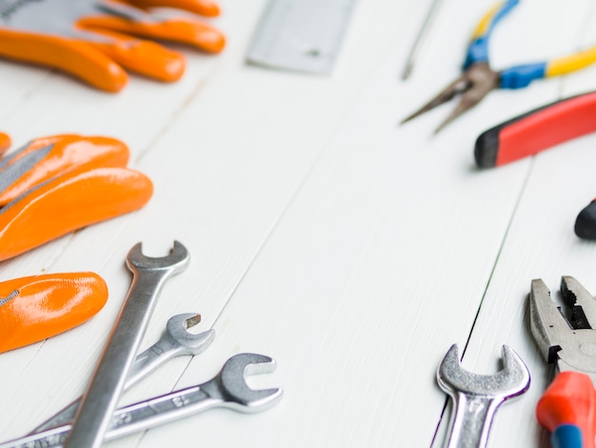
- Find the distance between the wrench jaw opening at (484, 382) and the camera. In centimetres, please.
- 39.2 centimetres
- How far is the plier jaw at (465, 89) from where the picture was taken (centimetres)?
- 51.8 centimetres
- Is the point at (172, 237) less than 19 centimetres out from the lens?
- No
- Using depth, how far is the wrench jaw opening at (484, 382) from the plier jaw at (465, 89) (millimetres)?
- 175 millimetres
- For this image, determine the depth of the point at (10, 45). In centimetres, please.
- 54.0 centimetres
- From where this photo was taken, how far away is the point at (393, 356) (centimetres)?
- 41.1 centimetres
